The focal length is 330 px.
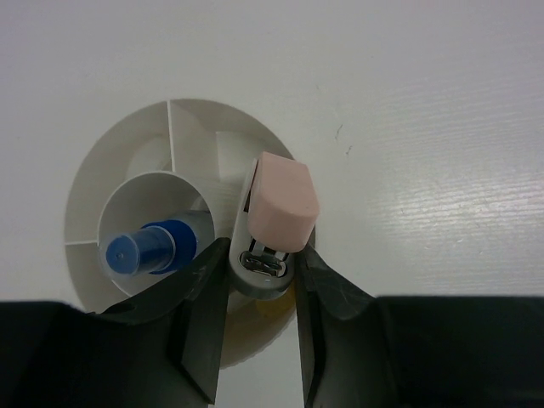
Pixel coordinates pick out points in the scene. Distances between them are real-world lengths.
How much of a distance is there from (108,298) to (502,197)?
259mm

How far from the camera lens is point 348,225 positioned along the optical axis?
245 millimetres

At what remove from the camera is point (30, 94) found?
30.4 centimetres

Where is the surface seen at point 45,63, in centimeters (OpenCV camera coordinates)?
(-20.9, -13.3, 30.0)

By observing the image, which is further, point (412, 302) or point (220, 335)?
point (220, 335)

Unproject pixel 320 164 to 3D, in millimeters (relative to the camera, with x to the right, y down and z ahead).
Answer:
(35, -33, 249)

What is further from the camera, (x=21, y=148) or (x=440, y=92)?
(x=21, y=148)

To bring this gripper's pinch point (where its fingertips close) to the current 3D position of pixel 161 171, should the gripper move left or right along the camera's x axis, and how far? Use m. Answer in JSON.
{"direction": "left", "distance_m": 0.045}

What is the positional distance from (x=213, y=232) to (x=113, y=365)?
10.9 centimetres

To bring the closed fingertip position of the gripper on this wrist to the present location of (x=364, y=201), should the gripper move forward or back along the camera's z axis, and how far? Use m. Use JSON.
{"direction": "forward", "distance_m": 0.093}

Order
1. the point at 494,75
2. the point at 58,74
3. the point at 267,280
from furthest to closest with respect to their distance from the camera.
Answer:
the point at 58,74 → the point at 494,75 → the point at 267,280

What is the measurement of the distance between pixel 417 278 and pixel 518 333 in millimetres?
221

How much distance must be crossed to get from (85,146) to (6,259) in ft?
0.445

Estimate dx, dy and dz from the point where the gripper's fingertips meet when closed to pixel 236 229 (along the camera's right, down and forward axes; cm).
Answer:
(-0.9, -0.8, -1.9)

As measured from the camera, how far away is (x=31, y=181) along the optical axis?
304 mm

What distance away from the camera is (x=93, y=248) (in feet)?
0.628

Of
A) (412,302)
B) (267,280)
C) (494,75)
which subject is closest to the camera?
(412,302)

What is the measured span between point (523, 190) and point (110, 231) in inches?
10.04

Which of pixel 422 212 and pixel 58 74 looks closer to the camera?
pixel 422 212

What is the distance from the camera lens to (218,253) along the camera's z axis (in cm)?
12.4

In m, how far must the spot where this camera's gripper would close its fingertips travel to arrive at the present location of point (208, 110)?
0.078

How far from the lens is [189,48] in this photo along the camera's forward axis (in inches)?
10.66

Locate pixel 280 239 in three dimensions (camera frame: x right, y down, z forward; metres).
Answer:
(0.002, 0.010, 0.114)

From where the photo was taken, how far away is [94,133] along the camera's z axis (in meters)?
0.290

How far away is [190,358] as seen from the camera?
86 millimetres

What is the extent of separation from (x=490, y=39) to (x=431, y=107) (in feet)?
0.194

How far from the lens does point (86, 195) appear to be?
191 millimetres
